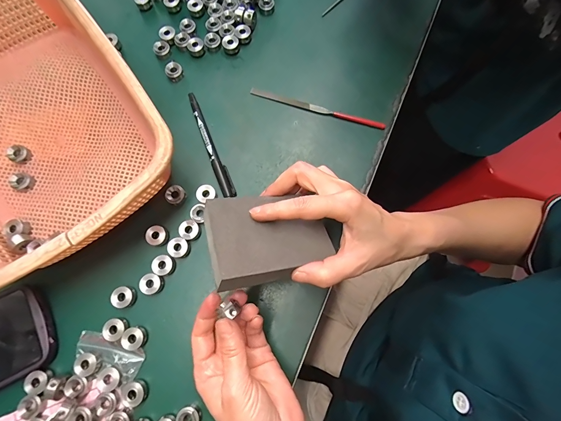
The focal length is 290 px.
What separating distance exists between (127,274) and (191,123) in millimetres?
173

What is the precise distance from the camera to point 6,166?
0.32 meters

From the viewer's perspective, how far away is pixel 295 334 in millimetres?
273

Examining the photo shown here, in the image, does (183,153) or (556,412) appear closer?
(556,412)

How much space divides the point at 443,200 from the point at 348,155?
0.47 m

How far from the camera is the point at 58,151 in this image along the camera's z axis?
12.74 inches

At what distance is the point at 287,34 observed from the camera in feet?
1.21

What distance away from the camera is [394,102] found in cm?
33.4

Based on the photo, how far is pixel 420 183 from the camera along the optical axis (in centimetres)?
67.3

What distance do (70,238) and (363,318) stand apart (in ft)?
1.32

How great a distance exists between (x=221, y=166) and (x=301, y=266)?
0.15 m

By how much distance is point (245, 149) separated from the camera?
0.32 metres

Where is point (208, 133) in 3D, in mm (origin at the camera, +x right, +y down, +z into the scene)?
(-79, -86, 323)

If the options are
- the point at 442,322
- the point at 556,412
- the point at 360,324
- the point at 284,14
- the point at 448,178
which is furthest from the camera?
the point at 448,178

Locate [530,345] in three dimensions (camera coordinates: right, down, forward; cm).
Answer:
(14.3, 7.8, 16.8)

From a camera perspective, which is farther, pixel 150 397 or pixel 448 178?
pixel 448 178

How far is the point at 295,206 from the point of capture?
0.723ft

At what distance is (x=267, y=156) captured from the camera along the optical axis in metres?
0.32

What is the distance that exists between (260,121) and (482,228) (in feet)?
0.83

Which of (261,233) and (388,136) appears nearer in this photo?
(261,233)

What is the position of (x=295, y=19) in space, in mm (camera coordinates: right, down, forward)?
(20, -243, 371)

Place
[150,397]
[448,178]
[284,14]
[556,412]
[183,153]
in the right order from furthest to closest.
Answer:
[448,178] → [284,14] → [183,153] → [150,397] → [556,412]

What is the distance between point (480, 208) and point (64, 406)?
1.389 feet
